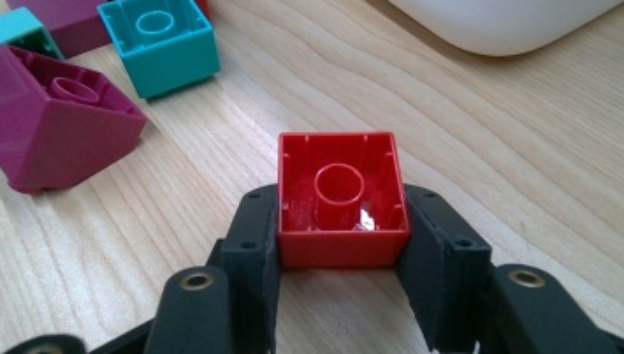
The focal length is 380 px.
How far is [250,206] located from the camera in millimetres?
85

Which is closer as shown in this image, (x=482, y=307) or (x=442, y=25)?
(x=482, y=307)

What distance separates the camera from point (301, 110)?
14.3cm

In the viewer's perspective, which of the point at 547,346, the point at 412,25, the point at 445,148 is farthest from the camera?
the point at 412,25

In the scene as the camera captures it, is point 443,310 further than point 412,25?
No

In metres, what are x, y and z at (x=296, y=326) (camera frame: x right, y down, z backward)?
(-0.004, 0.039, -0.100)

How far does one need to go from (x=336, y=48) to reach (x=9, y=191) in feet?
0.423

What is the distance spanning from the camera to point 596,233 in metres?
0.118

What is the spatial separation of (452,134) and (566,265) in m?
0.055

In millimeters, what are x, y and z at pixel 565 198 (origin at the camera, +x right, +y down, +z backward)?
(83, 7, -125)

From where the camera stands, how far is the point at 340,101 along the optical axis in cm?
14.6

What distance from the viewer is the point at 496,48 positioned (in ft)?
0.480

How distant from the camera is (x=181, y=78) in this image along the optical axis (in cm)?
13.9

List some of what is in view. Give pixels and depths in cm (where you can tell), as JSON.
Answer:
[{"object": "red brick", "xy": [340, 196]}, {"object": "teal brick", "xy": [162, 37], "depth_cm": 13.3}, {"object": "white bin", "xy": [505, 11], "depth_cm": 13.2}, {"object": "magenta brick", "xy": [48, 127], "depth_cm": 10.3}]

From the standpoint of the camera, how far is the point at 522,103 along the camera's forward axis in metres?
0.149

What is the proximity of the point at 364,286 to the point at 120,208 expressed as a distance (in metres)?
0.078

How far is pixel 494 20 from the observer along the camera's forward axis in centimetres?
13.6

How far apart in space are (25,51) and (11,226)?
0.052 meters
